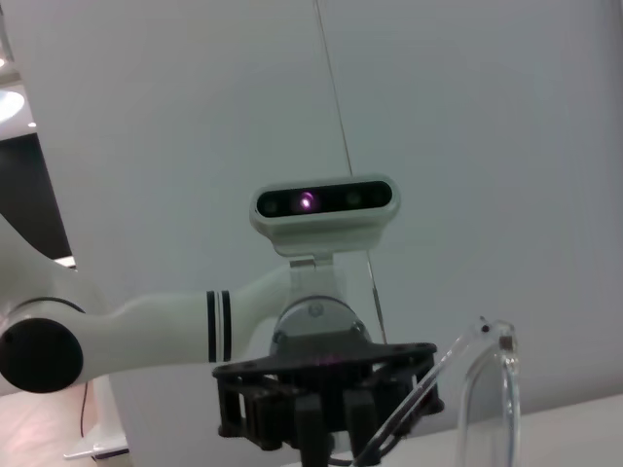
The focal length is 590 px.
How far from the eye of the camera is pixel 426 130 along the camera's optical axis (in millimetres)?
767

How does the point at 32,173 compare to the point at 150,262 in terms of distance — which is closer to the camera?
the point at 150,262

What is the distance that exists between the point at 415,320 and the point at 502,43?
37.5cm

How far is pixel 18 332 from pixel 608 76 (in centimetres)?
71.7

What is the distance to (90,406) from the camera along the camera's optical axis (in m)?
2.78

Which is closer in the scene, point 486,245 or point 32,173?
point 486,245

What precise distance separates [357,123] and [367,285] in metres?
0.22

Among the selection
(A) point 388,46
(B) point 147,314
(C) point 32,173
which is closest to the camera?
(B) point 147,314

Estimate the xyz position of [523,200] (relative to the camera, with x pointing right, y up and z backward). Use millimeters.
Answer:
(268, 45, -774)

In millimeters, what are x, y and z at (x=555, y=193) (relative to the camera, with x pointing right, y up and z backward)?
(308, 54, -772)

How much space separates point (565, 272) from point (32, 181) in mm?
2019

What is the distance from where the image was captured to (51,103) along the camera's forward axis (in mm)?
773

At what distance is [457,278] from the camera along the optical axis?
791 millimetres

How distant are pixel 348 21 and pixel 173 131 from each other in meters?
0.27

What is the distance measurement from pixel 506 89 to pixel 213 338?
0.50 meters

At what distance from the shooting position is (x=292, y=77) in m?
0.76

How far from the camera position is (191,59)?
30.03 inches

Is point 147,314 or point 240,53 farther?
point 240,53

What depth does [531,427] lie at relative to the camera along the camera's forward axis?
739 millimetres

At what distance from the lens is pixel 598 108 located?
0.76 metres

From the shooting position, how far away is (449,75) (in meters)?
0.76

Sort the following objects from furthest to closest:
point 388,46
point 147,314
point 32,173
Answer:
point 32,173 > point 388,46 > point 147,314

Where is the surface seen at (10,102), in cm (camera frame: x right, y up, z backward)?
(-119.2, 51.3, -230.5)
